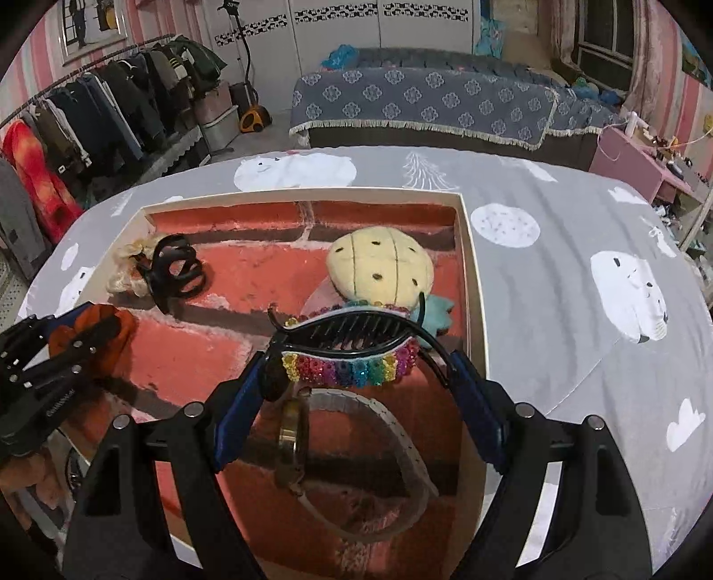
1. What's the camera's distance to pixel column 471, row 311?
Pixel column 471, row 311 lies at roughly 138 millimetres from the camera.
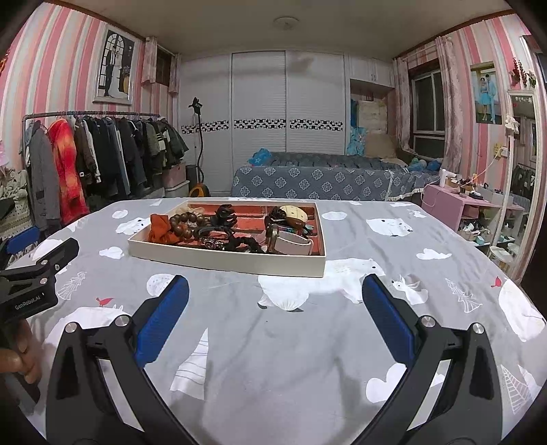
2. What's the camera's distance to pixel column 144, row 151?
Pixel column 144, row 151 lies at roughly 1760 millimetres from the camera.
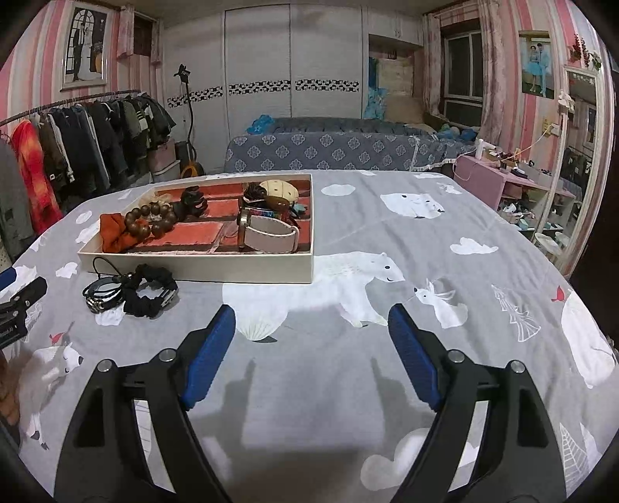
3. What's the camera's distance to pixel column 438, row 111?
Pixel column 438, row 111 lies at roughly 2606 millimetres from the camera.
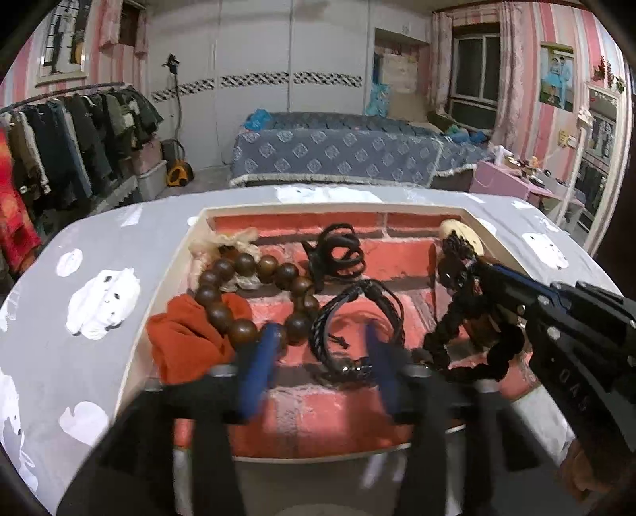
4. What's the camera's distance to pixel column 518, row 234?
Pixel column 518, row 234 lies at roughly 292 millimetres from the camera.
